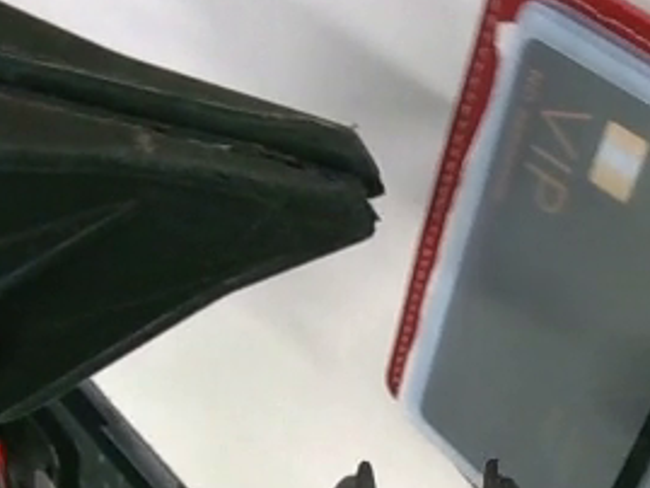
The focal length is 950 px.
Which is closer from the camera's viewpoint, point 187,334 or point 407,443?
point 407,443

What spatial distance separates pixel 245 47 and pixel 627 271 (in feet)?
0.430

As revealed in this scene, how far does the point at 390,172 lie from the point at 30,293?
0.270ft

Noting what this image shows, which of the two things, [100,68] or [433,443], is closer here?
[100,68]

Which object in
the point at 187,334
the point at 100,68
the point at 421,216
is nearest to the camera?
the point at 100,68

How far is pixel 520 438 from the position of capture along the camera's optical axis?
0.181 m

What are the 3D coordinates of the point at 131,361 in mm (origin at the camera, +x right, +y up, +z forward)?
(-70, -44, 357)

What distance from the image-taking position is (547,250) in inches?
6.62

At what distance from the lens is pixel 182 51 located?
0.914ft

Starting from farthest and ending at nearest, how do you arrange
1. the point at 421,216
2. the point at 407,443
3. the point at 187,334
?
1. the point at 187,334
2. the point at 407,443
3. the point at 421,216

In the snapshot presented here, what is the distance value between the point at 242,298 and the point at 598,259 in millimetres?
139

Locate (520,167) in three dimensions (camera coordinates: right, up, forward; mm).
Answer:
(35, 14, 172)

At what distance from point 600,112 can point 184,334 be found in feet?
0.626

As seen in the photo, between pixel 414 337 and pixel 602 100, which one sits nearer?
pixel 602 100

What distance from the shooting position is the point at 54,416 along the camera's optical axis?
1.462 ft

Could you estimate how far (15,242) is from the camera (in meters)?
0.152

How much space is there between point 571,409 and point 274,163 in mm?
69

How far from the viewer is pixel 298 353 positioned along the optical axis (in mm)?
260

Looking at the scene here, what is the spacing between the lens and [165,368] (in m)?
0.334

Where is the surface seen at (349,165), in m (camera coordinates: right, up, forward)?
(0.004, 0.012, 0.158)

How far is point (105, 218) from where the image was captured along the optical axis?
0.492 feet

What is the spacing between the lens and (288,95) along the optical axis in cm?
23.9

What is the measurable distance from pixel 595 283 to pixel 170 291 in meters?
0.072
